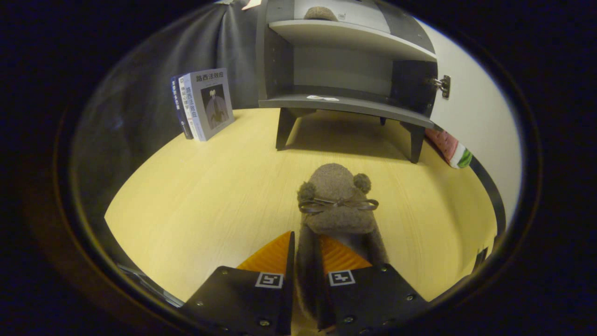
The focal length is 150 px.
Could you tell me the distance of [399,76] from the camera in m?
0.313

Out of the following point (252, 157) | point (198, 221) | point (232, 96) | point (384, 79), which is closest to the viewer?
point (198, 221)

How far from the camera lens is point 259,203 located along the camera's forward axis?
21.9 centimetres

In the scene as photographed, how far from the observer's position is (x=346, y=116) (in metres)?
0.538

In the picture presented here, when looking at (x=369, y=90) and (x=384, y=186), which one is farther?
(x=369, y=90)

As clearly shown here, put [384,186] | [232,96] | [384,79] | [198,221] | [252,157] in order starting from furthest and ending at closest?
[232,96] → [384,79] → [252,157] → [384,186] → [198,221]

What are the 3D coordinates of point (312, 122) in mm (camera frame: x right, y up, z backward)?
(33, 190, -466)

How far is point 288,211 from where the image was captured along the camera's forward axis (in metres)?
0.210

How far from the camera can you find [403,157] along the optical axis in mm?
329

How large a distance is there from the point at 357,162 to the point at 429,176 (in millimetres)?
196

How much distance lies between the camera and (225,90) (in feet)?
1.250

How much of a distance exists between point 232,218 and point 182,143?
0.404 meters

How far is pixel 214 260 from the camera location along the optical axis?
0.458 feet

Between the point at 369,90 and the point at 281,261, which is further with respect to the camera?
the point at 369,90

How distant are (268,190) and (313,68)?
19.13 inches

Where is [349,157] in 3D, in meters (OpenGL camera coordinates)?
(0.100, 0.041, -0.317)

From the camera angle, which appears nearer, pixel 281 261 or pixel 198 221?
pixel 281 261

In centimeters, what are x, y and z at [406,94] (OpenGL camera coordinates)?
(30.1, 26.5, -30.3)

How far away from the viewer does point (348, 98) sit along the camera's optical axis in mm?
270

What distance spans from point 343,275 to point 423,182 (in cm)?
31.1

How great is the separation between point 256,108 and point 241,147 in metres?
0.467

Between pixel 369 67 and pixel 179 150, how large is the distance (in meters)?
0.695

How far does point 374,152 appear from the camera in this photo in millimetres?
338
